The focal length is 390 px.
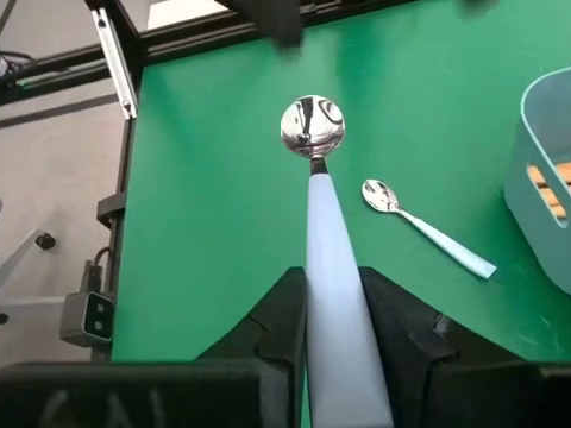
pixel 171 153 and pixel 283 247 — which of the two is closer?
pixel 283 247

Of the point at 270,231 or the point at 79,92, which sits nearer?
the point at 270,231

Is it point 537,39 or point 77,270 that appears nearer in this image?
point 537,39

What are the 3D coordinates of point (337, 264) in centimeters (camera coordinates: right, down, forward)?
(1.3, 1.3, 9.8)

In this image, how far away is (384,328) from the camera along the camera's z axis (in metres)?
0.077

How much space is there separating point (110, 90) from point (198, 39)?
1.698 meters

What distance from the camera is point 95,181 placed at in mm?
1738

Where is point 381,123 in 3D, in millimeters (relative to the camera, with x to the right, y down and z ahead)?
(119, -112, 474)

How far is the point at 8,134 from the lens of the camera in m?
2.062

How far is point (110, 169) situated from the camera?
1758mm

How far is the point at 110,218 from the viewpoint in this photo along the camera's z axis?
49.1cm

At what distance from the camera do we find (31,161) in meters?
1.906

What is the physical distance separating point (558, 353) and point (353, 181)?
0.816 ft

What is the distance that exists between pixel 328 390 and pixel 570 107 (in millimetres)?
399

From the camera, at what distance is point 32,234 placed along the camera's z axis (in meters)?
1.572

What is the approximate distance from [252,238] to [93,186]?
5.065 feet

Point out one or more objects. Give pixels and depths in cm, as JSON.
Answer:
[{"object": "metal bowl", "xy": [312, 125], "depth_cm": 18.1}, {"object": "light-blue-handled spoon", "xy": [319, 203], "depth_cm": 12.4}]

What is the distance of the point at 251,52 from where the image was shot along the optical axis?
0.593 meters
